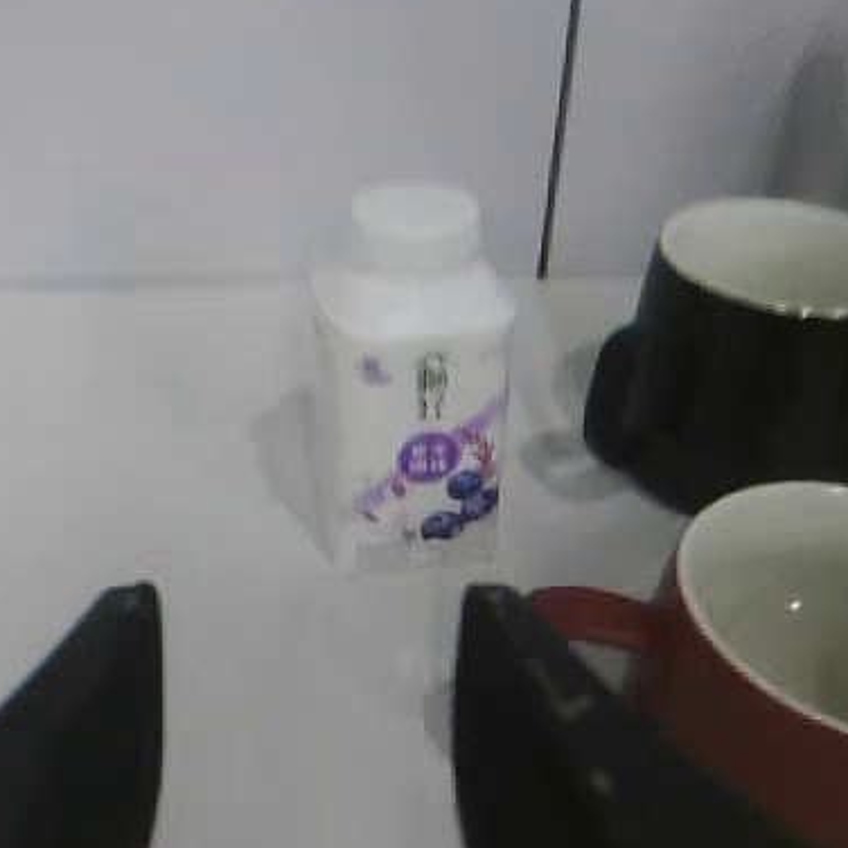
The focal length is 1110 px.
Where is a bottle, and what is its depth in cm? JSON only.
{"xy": [411, 305], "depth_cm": 31.9}
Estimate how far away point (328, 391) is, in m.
0.340
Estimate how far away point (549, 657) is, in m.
0.099
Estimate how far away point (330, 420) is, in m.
0.341
